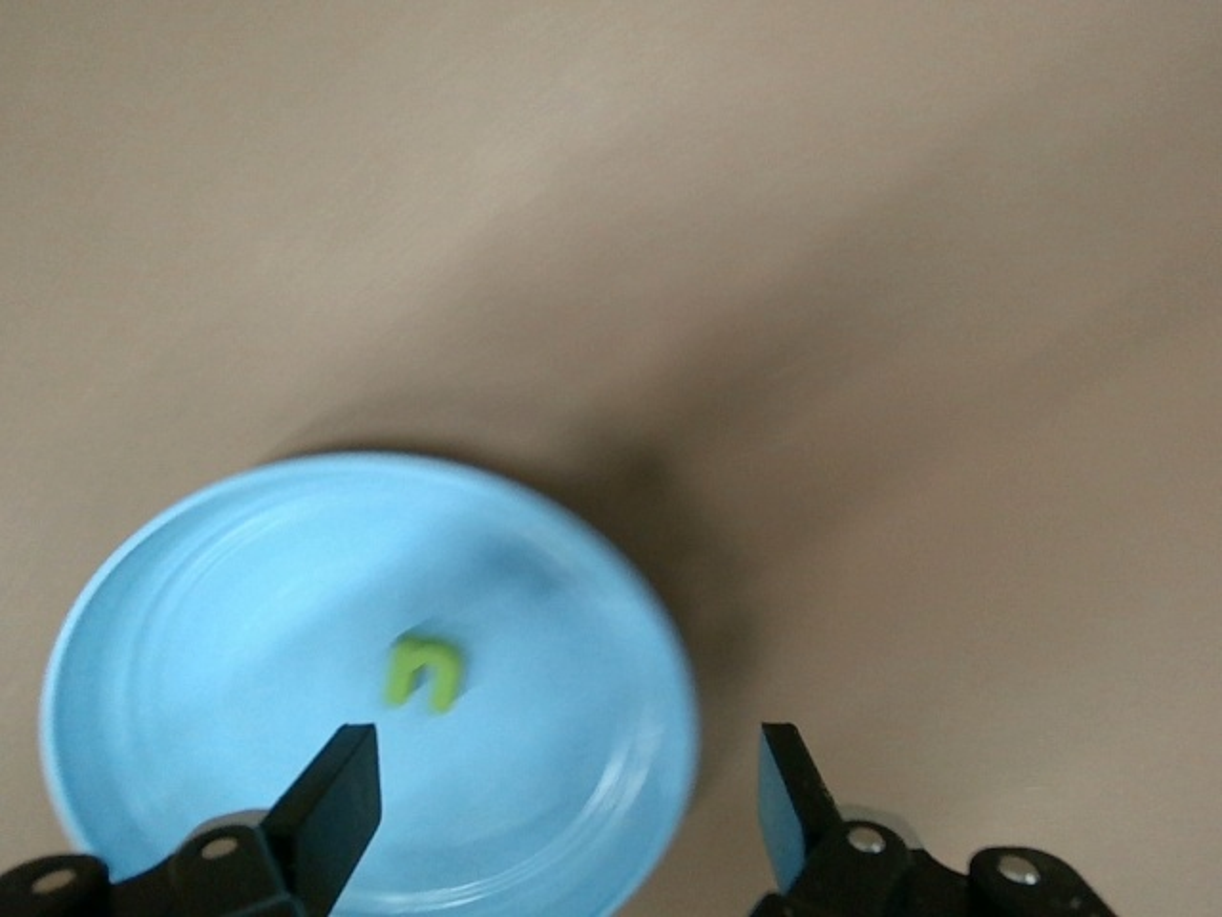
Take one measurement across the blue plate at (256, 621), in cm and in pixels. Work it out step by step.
Actual span ~ 19.2 cm
Edges: (46, 684), (690, 684)
Span in the image = 690 - 46 = 644 px
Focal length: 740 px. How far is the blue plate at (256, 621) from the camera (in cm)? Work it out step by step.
Depth = focal length * actual span / span in the image = 740 * 19.2 / 644 = 22.1 cm
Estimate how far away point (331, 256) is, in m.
0.210
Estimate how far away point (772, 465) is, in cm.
23.8
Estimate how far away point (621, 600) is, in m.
0.225
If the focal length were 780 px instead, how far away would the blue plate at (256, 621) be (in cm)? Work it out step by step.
Depth = focal length * actual span / span in the image = 780 * 19.2 / 644 = 23.3 cm
